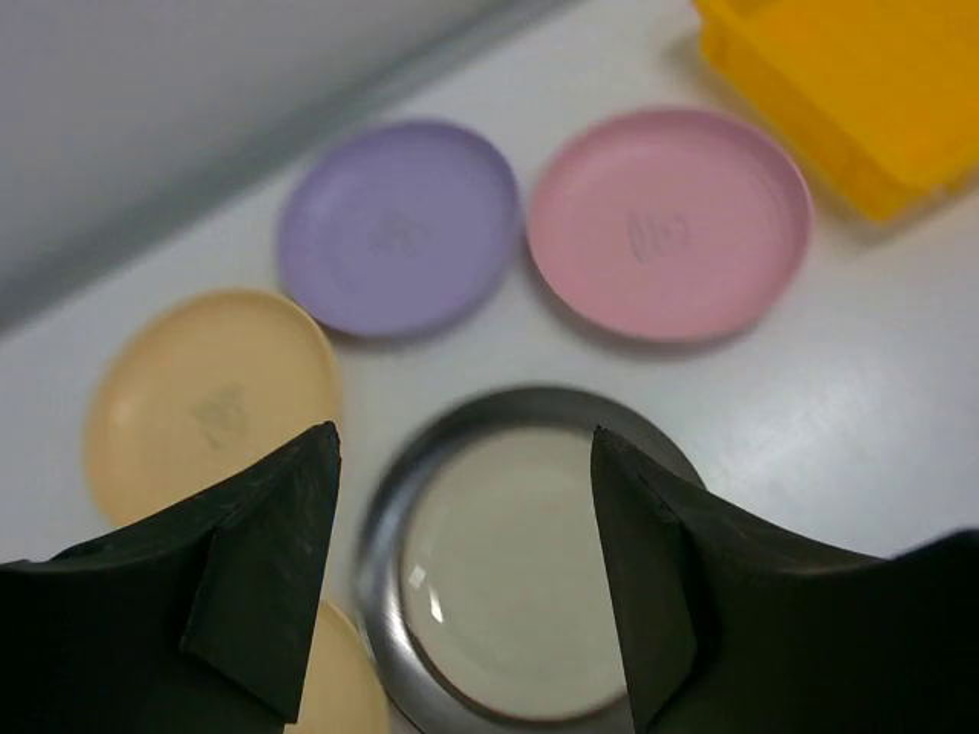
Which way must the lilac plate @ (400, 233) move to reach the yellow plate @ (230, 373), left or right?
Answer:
Left.
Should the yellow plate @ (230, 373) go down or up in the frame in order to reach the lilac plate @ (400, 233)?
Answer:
Up.
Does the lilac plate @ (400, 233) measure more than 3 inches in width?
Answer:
Yes.
